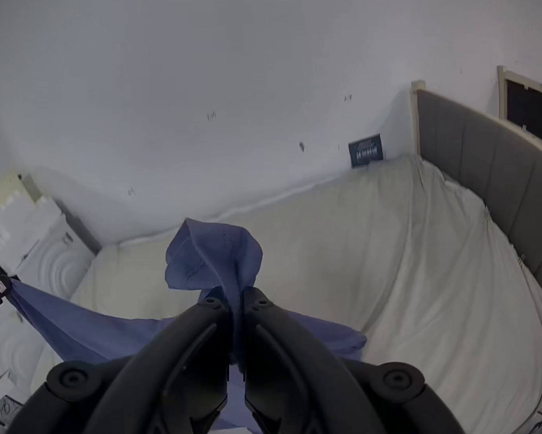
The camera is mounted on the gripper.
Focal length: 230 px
Camera-to-pixel <100, 63> range? Use centimetres.
Maybe 67.7 centimetres.

How much farther off is pixel <284, 217> than pixel <90, 322>? Use centimetres.
By about 78.7 centimetres.

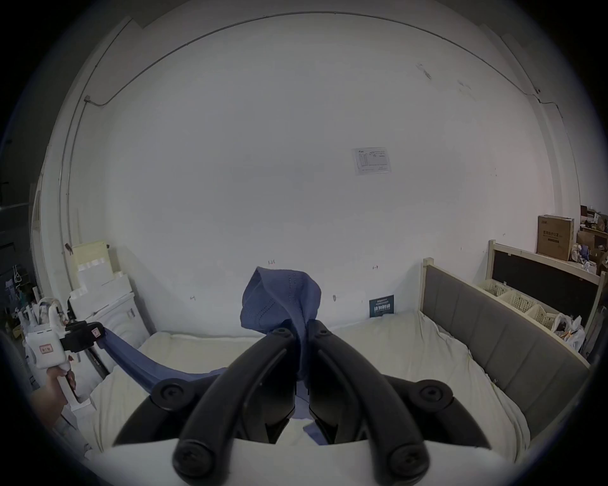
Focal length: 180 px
Camera-to-pixel <366, 238> range? Use centimetres.
Maybe 101.0 centimetres.

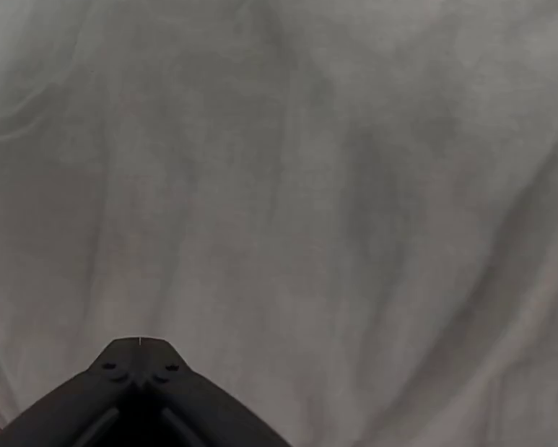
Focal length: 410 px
Camera-to-pixel <39, 167> range? Use centimetres.
Maybe 21.8 centimetres.

